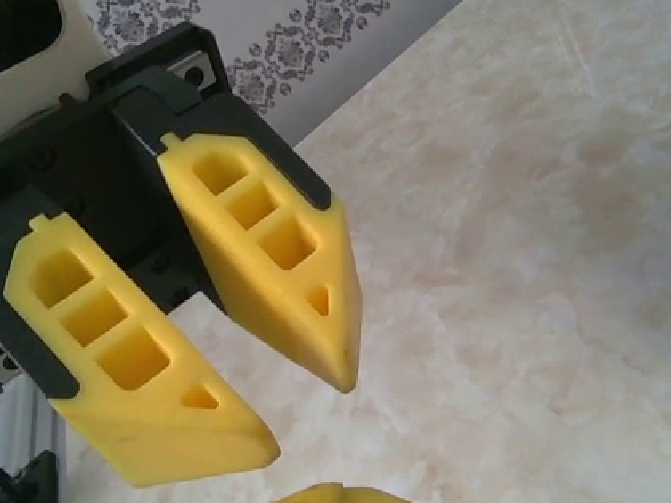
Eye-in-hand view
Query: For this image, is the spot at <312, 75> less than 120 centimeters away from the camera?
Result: Yes
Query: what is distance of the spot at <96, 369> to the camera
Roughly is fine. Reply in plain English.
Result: In camera coordinates, the spot at <96, 369> has a depth of 12 centimeters.
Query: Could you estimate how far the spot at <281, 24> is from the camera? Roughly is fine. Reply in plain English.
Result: In camera coordinates, the spot at <281, 24> has a depth of 73 centimeters.
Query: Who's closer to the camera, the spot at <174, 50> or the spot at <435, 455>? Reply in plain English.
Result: Out of the spot at <174, 50> and the spot at <435, 455>, closest to the camera is the spot at <174, 50>.
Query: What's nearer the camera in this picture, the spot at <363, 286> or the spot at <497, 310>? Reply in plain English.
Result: Weighing the spot at <363, 286> against the spot at <497, 310> for camera distance, the nearer is the spot at <497, 310>.
